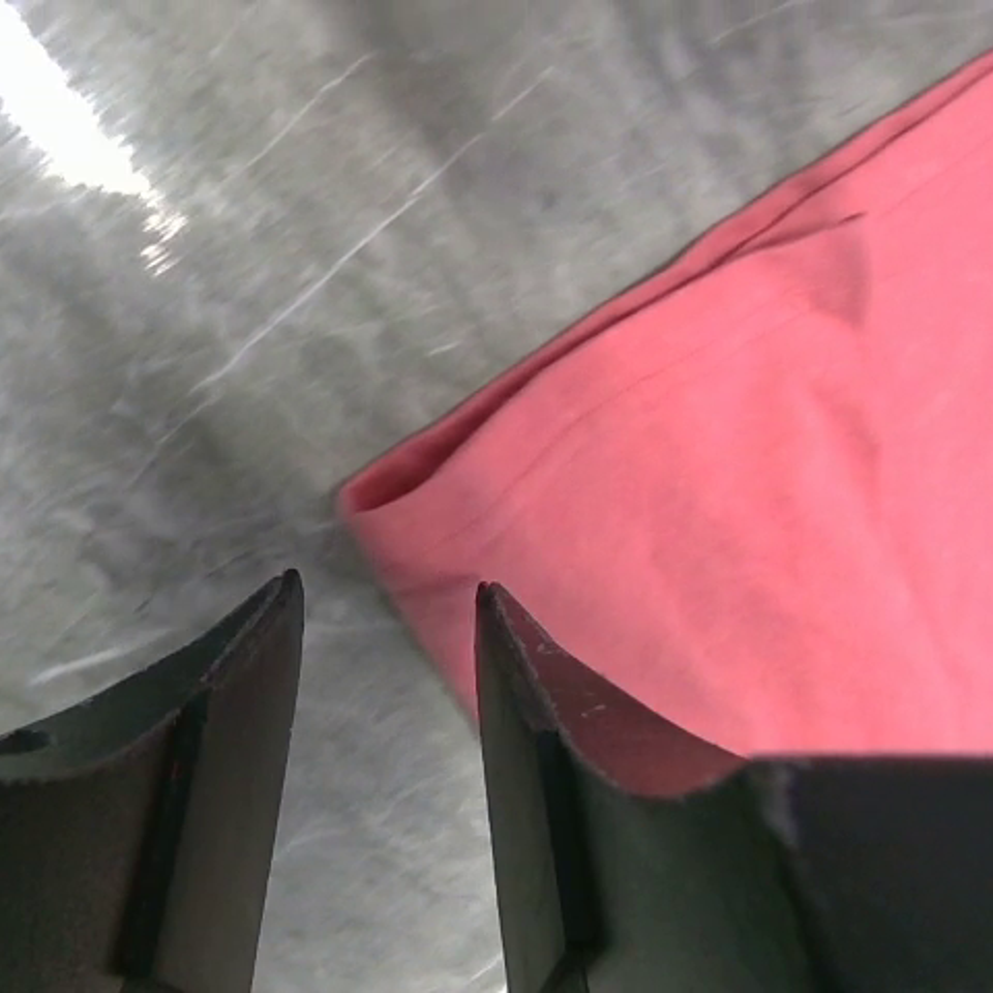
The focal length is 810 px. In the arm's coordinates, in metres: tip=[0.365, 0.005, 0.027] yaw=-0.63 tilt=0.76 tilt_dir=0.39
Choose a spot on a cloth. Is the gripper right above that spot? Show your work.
Cloth: at (783, 487)
Going straight down, the gripper lands at: (357, 573)
Offset right in the picture ≈ 0.112 m
Offset up in the picture ≈ 0.007 m
Picture right, in the arm's axes = (cos(yaw), sin(yaw)) = (cos(-0.63), sin(-0.63)) = (0.808, -0.589)
Picture up, in the arm's axes = (-sin(yaw), cos(yaw)) = (0.589, 0.808)
Move = offset right × picture right + offset up × picture up = 0.112 × (0.808, -0.589) + 0.007 × (0.589, 0.808) = (0.095, -0.060) m
Goal = tip + move = (0.365, 0.005) + (0.095, -0.060) = (0.460, -0.055) m
Distance to move = √(0.095² + (-0.060)²) = 0.112 m
Lined up (within 0.02 m)? 0.112 ≥ 0.02, so no
